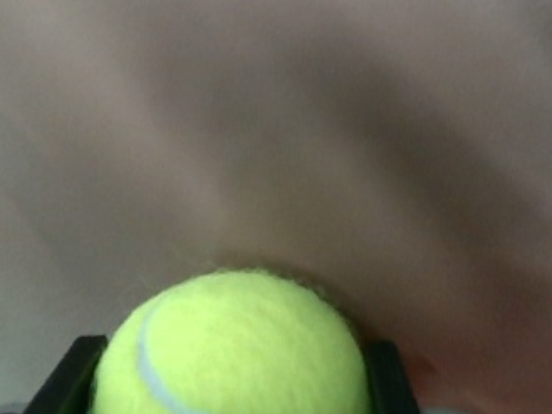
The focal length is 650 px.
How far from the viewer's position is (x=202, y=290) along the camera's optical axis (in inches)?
5.59

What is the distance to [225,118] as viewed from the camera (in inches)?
5.96

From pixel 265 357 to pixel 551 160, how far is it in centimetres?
7.0

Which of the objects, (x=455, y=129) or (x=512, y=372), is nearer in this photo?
(x=455, y=129)

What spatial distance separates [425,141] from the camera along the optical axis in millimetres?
138

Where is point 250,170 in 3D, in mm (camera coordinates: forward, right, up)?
(155, -6, 9)

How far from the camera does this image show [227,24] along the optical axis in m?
0.141

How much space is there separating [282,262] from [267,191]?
0.063 ft

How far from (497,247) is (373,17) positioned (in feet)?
0.187

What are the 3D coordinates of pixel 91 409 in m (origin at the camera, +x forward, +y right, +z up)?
(0.136, -0.037, -0.041)

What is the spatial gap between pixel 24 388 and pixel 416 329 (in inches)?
5.29

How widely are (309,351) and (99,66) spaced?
0.274ft

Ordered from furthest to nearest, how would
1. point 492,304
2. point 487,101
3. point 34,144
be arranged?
point 34,144, point 492,304, point 487,101

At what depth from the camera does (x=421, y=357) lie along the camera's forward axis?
0.534ft

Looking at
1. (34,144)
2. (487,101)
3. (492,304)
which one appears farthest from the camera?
(34,144)

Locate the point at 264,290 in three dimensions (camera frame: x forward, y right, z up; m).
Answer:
(0.144, -0.002, -0.018)

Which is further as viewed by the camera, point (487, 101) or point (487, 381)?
point (487, 381)

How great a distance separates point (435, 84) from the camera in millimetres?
132

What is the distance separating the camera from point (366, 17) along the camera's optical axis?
0.130 meters

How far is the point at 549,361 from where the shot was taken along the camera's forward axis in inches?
5.96

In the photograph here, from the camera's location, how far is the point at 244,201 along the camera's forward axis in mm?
160

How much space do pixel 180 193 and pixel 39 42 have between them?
5.2 cm

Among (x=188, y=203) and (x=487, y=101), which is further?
(x=188, y=203)
